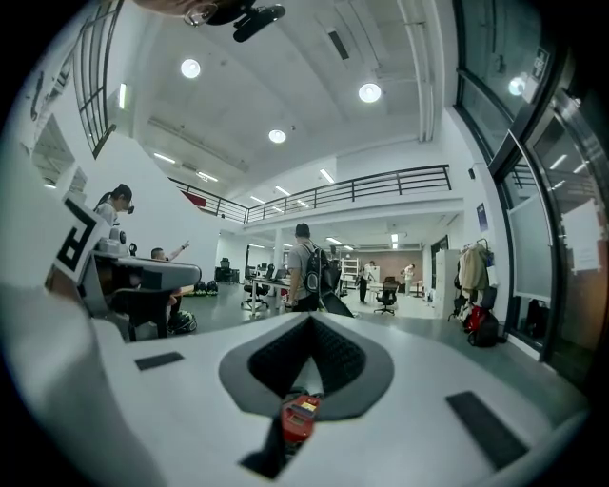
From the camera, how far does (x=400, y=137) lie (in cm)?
341.8

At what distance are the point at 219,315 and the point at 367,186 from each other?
4.972 meters

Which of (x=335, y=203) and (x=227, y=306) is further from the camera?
(x=335, y=203)

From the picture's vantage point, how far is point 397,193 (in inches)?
136.33

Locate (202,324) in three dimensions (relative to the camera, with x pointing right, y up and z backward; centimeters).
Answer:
(-180.5, -134.5, -184.4)

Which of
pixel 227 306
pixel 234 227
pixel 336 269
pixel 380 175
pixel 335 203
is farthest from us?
pixel 234 227

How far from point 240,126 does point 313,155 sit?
331.8cm

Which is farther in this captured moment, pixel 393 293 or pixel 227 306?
pixel 393 293

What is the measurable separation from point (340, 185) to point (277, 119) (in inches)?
138.12

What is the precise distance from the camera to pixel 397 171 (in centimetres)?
343.8

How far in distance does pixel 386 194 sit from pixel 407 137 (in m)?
2.132

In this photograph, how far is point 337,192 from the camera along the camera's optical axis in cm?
446.3

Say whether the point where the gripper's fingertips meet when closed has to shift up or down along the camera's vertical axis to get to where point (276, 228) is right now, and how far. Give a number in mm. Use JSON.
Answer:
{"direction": "up", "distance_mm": 626}

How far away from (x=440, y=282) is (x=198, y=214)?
7165mm

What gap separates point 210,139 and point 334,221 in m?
6.773

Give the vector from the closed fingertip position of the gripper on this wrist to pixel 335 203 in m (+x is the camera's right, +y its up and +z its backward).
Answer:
(0.790, 1.366, -4.354)

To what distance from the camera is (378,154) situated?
12.863 feet

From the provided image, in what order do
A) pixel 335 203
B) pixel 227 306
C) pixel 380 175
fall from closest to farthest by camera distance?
pixel 227 306, pixel 380 175, pixel 335 203

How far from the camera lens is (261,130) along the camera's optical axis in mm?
4732

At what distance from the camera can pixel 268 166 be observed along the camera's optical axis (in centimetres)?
603.2

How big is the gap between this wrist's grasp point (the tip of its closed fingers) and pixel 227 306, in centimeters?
382.3

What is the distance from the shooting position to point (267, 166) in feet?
19.890

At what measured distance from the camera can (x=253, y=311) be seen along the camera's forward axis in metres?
2.789

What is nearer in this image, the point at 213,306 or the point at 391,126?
the point at 213,306

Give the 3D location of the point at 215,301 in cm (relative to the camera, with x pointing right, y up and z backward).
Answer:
(-251.1, -153.1, -319.7)

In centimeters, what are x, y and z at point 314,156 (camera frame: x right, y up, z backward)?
(12.7, 329.0, -488.3)

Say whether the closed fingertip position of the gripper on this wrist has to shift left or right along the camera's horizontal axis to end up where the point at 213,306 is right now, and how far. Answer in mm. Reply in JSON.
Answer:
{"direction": "left", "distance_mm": 2281}
